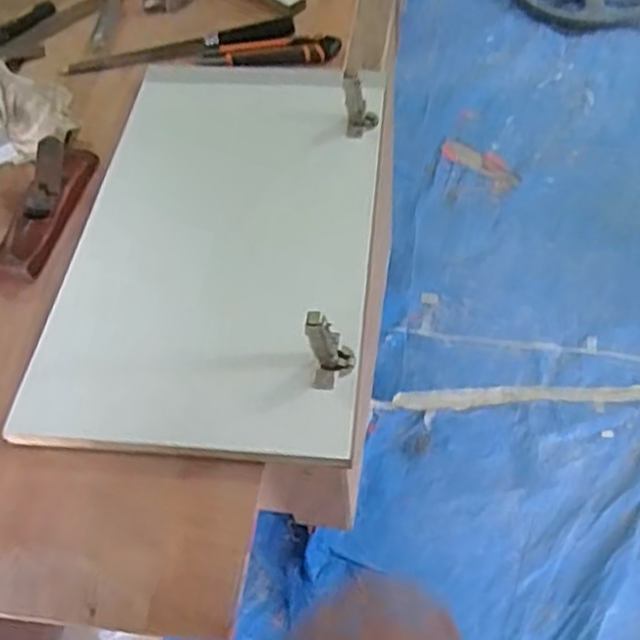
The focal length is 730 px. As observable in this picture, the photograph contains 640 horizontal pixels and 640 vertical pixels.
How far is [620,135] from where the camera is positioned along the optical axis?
198.6cm

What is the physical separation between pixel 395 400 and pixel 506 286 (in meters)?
0.41

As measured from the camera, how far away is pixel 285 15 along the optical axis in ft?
3.43

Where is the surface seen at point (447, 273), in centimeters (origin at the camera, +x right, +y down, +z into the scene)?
(30.3, -11.1, 174.5)

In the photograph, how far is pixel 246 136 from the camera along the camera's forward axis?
90.2 cm

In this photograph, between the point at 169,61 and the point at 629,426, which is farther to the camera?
the point at 629,426

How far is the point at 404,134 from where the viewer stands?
2.05 meters

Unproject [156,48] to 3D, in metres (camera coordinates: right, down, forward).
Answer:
(-0.237, -0.393, 1.058)

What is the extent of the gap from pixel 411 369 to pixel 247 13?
2.728ft

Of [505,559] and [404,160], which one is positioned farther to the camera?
[404,160]

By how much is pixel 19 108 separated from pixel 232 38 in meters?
0.31

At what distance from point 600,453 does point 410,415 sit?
1.244 ft

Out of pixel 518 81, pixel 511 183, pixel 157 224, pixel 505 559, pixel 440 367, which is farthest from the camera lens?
pixel 518 81

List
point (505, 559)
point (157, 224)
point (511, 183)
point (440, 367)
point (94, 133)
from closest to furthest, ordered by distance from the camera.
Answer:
point (157, 224) → point (94, 133) → point (505, 559) → point (440, 367) → point (511, 183)

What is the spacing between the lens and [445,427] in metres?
1.50

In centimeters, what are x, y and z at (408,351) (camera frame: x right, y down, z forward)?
(19.6, 7.0, 162.2)

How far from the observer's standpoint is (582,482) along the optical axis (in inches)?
56.05

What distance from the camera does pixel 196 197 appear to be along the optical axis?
34.27 inches

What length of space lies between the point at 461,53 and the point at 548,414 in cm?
127.5

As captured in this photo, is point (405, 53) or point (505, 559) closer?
point (505, 559)

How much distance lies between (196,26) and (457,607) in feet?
3.49

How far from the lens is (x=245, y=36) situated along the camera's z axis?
1028 mm

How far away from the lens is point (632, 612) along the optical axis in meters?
1.27
